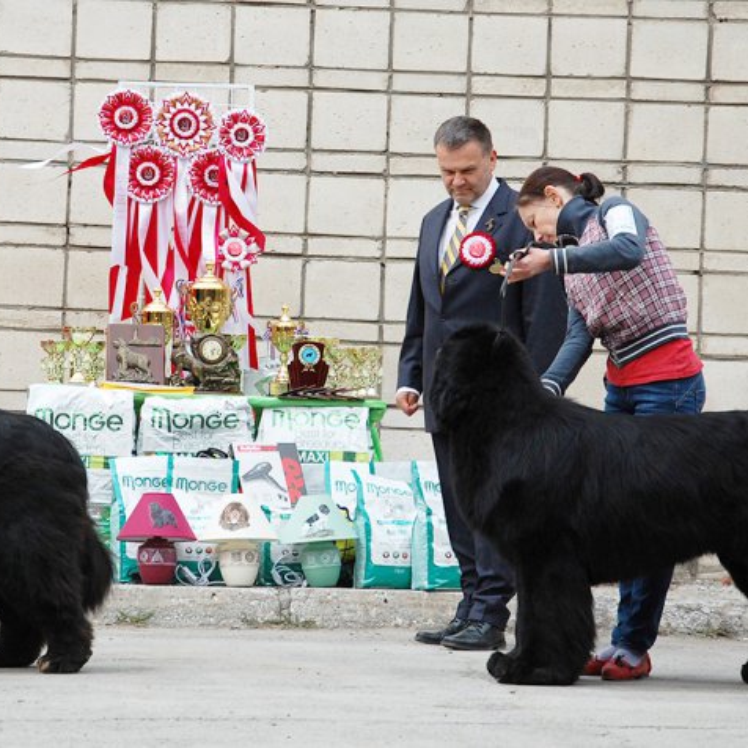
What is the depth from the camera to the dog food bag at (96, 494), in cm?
1319.4
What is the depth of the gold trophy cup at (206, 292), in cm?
1415.8
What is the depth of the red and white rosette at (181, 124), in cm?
1451.8
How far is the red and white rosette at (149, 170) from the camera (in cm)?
1456.9
